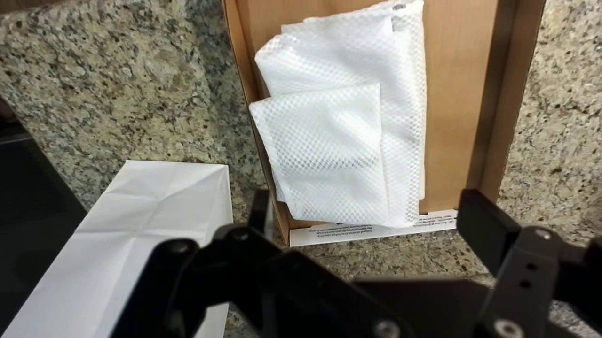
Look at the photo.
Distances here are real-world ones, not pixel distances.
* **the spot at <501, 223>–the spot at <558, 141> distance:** 46 cm
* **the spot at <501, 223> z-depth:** 13 cm
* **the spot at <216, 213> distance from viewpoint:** 44 cm
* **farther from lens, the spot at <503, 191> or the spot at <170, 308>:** the spot at <503, 191>
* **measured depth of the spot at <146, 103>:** 45 cm
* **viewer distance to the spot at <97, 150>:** 49 cm
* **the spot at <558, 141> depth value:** 48 cm
